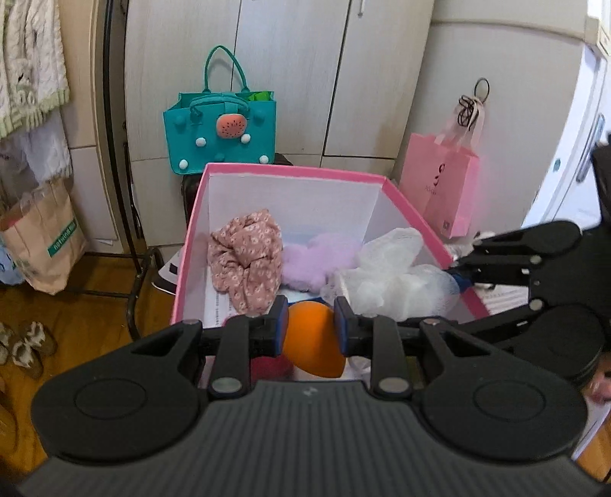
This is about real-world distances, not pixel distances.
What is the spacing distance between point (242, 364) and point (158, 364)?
23 mm

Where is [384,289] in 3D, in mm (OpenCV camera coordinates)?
(46, 32, 166)

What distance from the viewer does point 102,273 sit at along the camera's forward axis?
1022mm

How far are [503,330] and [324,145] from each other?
99.3cm

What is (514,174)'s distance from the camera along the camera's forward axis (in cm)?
61.0

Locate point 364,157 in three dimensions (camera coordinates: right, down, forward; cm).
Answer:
(22.8, -31.8, 111.6)

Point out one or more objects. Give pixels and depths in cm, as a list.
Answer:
- pink box (290, 174): 29.8 cm
- orange sponge (315, 344): 13.8 cm

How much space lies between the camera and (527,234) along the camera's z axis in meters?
0.15

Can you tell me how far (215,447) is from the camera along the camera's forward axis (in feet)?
0.12

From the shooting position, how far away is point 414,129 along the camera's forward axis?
1046mm

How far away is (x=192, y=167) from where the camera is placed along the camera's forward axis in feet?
2.40

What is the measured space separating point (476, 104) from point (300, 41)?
57.8cm

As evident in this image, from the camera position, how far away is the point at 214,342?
9.5cm

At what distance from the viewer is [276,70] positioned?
799 millimetres

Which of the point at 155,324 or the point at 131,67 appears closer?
the point at 131,67

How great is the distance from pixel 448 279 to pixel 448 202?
703 millimetres

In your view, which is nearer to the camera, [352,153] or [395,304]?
[395,304]

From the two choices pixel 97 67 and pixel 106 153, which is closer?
pixel 97 67
